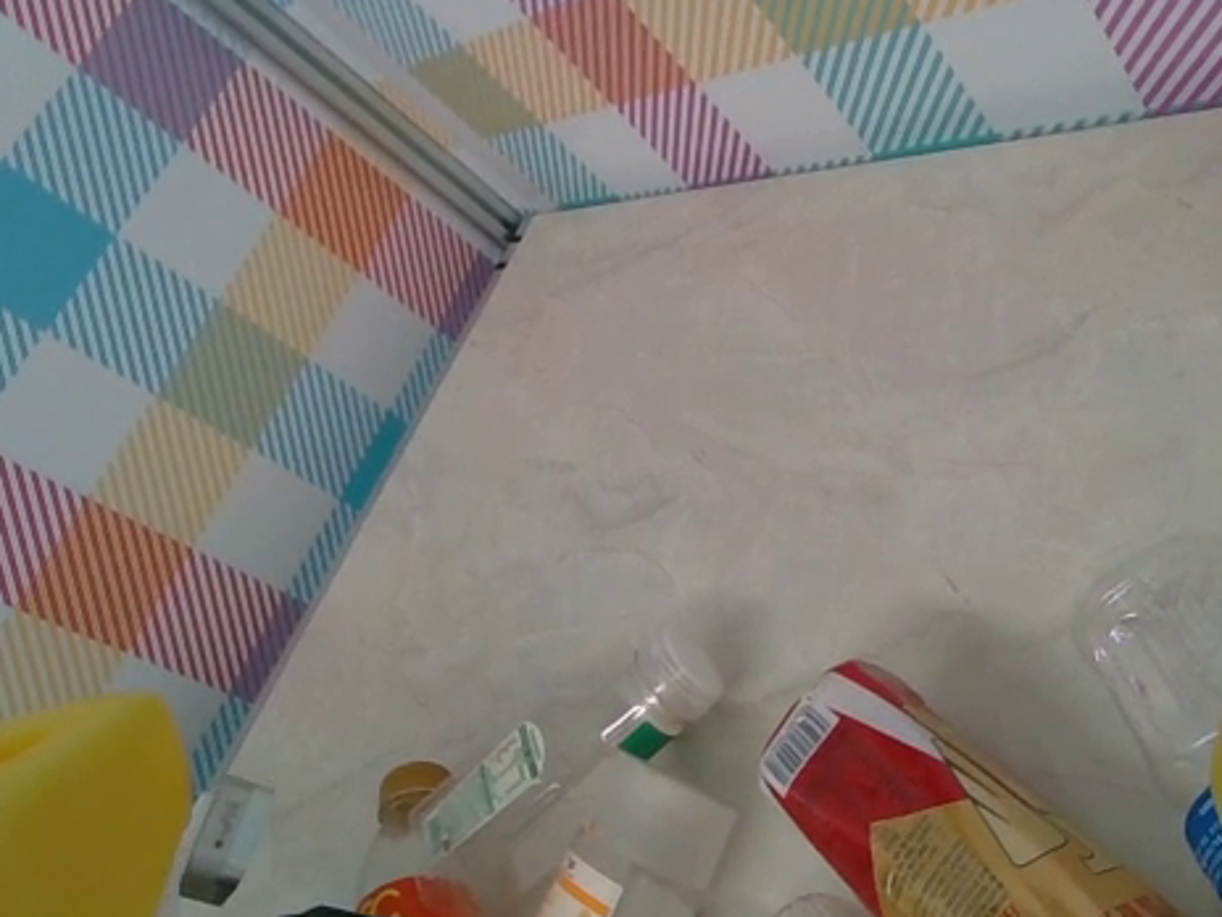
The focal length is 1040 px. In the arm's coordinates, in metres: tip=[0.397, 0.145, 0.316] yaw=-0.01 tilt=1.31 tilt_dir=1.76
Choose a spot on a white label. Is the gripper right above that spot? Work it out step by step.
White label: at (575, 913)
Where the gripper would land: below the image
Offset right in the image ≈ -0.242 m
Offset up in the image ≈ 0.088 m
Image right, in the arm's axes = (cos(yaw), sin(yaw)) = (cos(-0.01), sin(-0.01)) = (1.000, -0.010)
Image up, in the arm's axes = (-sin(yaw), cos(yaw)) = (0.010, 1.000)
Move = offset right * image right + offset up * image up = -0.242 * (1.000, -0.010) + 0.088 * (0.010, 1.000) = (-0.241, 0.090) m
New position = tip + move = (0.397, 0.145) + (-0.241, 0.090) = (0.156, 0.235) m
Distance to move = sqrt((-0.241)^2 + 0.090^2) = 0.257 m
Lined up (within 0.02 m)? 0.257 >= 0.02, so no
